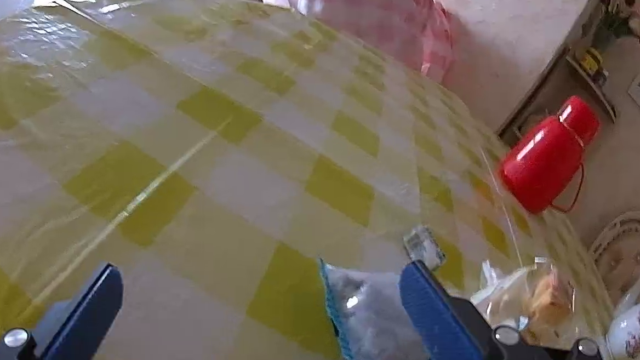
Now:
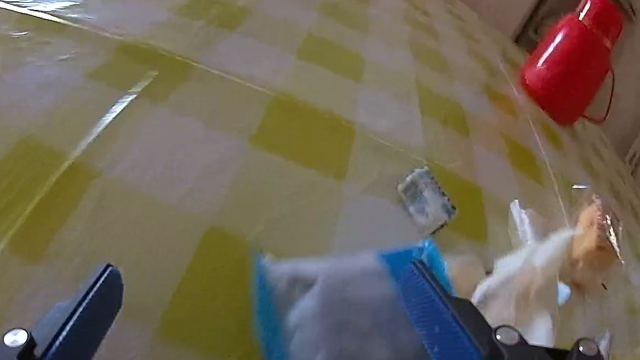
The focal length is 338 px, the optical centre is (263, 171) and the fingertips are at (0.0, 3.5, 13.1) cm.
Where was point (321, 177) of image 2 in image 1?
[353, 223]
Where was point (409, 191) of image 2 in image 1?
[412, 241]
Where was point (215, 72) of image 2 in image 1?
[274, 128]
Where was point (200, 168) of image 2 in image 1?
[270, 200]
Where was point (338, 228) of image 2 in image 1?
[365, 259]
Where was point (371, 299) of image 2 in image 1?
[396, 301]
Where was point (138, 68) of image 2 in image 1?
[215, 110]
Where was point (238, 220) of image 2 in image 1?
[298, 242]
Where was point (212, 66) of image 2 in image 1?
[272, 123]
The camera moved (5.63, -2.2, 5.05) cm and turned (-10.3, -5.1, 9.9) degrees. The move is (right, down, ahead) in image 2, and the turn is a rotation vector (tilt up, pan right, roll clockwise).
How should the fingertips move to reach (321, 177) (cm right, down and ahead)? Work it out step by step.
Match in image 1: (353, 223)
Lens distortion: small
With the camera's turn undone = (353, 223) rotated by (10.3, 5.1, -9.9) degrees = (388, 144)
Shift in x = 388 - 321 = 67 px
Pixels from centre = 388 - 263 = 125 px
Depth = (focal length * move right - pixels from centre * move ahead) / shift = (338 * 5.63 - 125 * 5.05) / 67 = (1902.94 - 631.25) / 67 = 1271.69 / 67 = 19.0 cm
Right of the camera = (x - centre x) * depth / focal length = (321 - 263) * 19.0 / 338 = 3.3 cm
Down from the camera = (y - centre y) * depth / focal length = (177 - 171) * 19.0 / 338 = 0.3 cm
From the fingertips = (right, down, depth) - fingertips = (3.3, 0.3, 19.0) - (0.0, 3.5, 13.1) = (3.3, -3.2, 5.9) cm
Is that point where the fingertips would close? no
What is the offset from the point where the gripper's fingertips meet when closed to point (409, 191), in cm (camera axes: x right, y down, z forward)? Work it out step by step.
Match in image 1: (412, 241)
Lens distortion: too large to triangulate
Estimated depth ~ 18.7 cm
Right of the camera ~ 8.6 cm
Down from the camera ~ 1.2 cm
From the fingertips = (right, down, depth) - fingertips = (8.6, 1.2, 18.7) - (0.0, 3.5, 13.1) = (8.6, -2.3, 5.6) cm
Is that point where the fingertips would close? no
